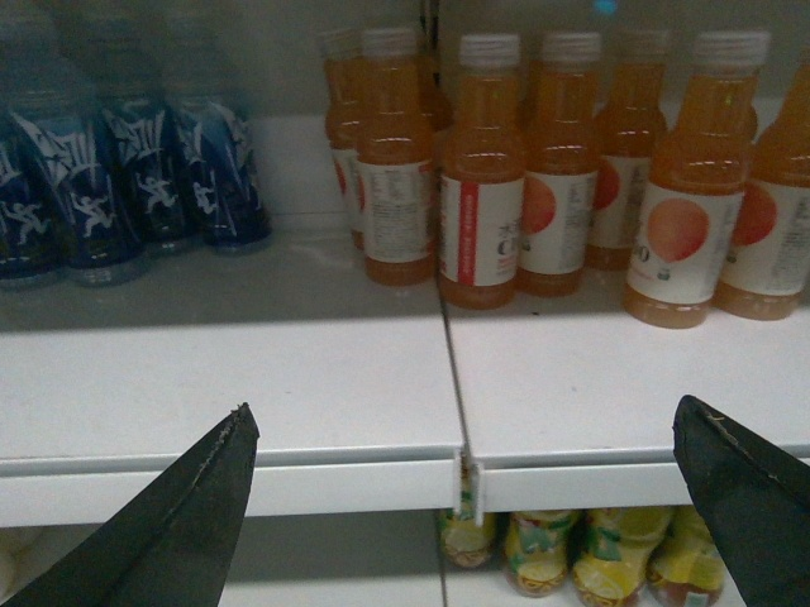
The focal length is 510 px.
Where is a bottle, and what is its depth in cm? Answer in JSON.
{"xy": [699, 171], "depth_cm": 33.0}
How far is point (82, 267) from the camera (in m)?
0.443
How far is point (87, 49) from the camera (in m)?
0.417
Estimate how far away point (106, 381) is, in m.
0.337
